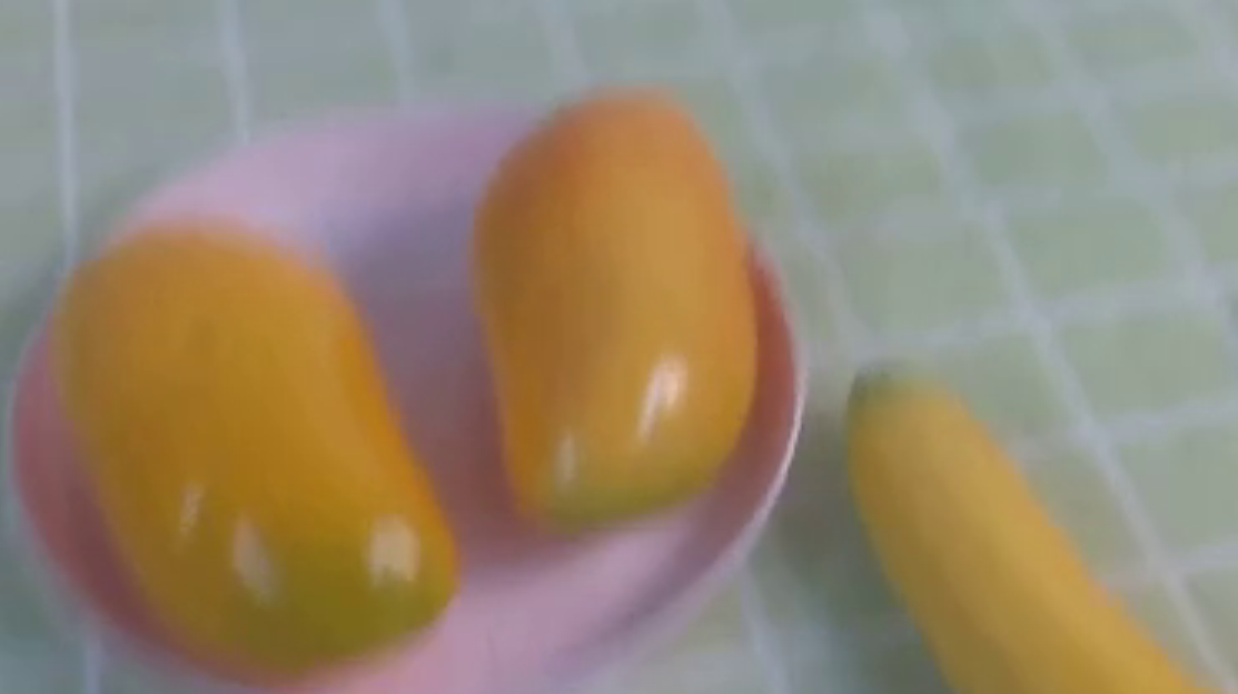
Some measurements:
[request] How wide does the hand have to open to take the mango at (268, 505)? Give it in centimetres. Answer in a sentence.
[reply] That'd be about 6.6 cm.
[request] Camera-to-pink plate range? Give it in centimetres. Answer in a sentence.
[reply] It's roughly 54.4 cm from the lens.
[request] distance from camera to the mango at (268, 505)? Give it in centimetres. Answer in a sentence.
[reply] It's about 41.3 cm away.
